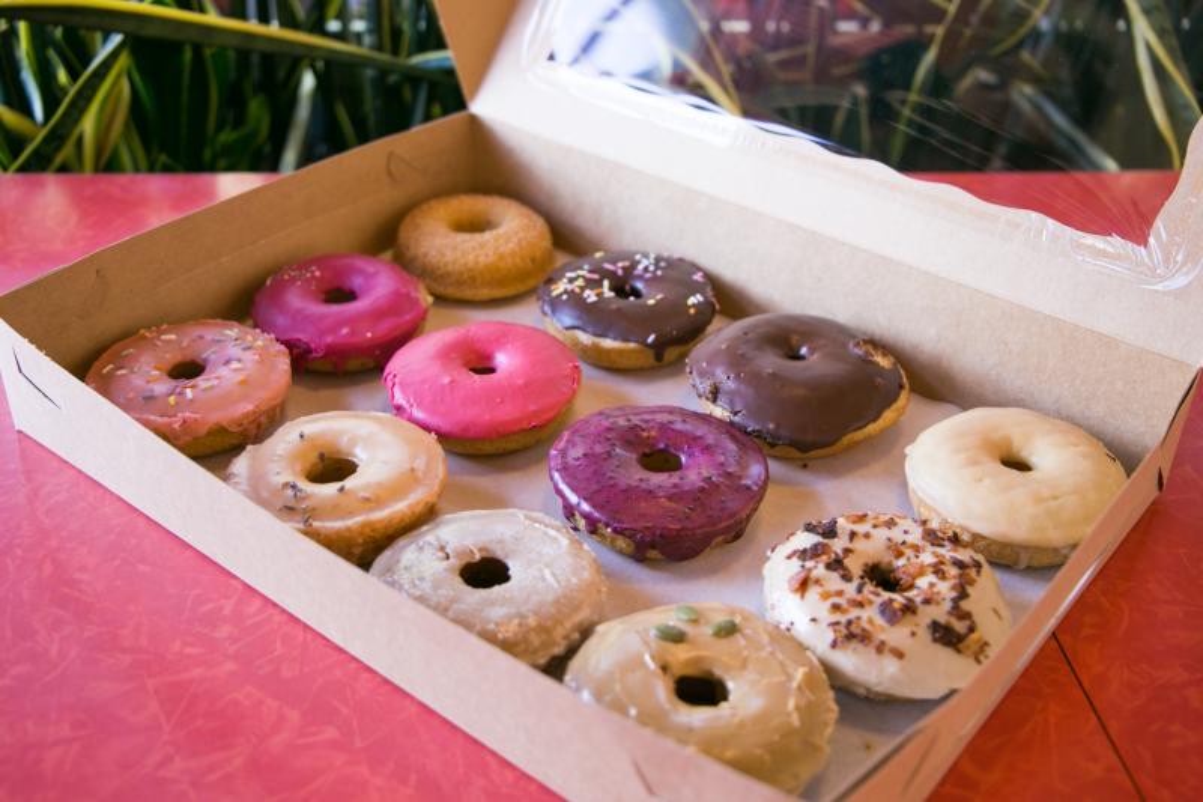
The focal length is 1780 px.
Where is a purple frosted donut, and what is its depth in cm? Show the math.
Location: (657, 480)
Opposite edges: (549, 470), (764, 489)
Apparent size = √((764 - 549)² + (489 - 470)²) = 216 px
Physical size ≈ 8.4 cm
Depth = focal length × physical size / apparent size = 1780 × 8.4 / 216 = 69.2 cm
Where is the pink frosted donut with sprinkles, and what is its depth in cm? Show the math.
Location: (197, 382)
Opposite edges: (87, 373), (287, 390)
Apparent size = √((287 - 87)² + (390 - 373)²) = 201 px
Physical size ≈ 8.2 cm
Depth = focal length × physical size / apparent size = 1780 × 8.2 / 201 = 72.6 cm
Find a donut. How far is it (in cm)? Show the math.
Location: (715, 688)
Opposite edges: (588, 640), (829, 730)
Apparent size = √((829 - 588)² + (730 - 640)²) = 257 px
Physical size ≈ 8.6 cm
Depth = focal length × physical size / apparent size = 1780 × 8.6 / 257 = 59.6 cm
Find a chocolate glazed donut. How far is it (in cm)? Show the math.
Location: (799, 382)
Opposite edges: (687, 364), (907, 401)
Apparent size = √((907 - 687)² + (401 - 364)²) = 223 px
Physical size ≈ 9.2 cm
Depth = focal length × physical size / apparent size = 1780 × 9.2 / 223 = 73.4 cm
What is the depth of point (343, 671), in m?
0.611
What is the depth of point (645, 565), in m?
0.680
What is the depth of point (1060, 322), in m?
0.711
